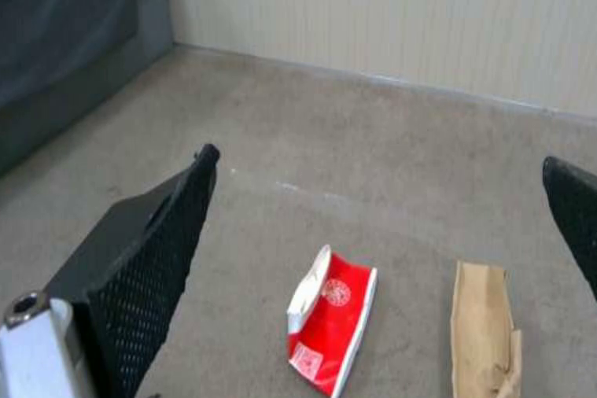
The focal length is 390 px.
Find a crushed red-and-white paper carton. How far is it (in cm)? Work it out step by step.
Pixel: (329, 322)
Edges: (287, 308), (363, 337)
Span in pixels = √((363 - 287)² + (337 - 308)²) = 81 px
Actual span ≈ 10.4 cm
Distance = focal length × actual span / span in pixels = 390 × 10.4 / 81 = 50.1 cm
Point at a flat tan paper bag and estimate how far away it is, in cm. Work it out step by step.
Pixel: (481, 340)
Edges: (450, 340), (521, 340)
Span in pixels = 521 - 450 = 71 px
Actual span ≈ 8.3 cm
Distance = focal length × actual span / span in pixels = 390 × 8.3 / 71 = 45.6 cm
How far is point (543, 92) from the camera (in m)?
0.955
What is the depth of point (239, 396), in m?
0.454
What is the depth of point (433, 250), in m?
0.632
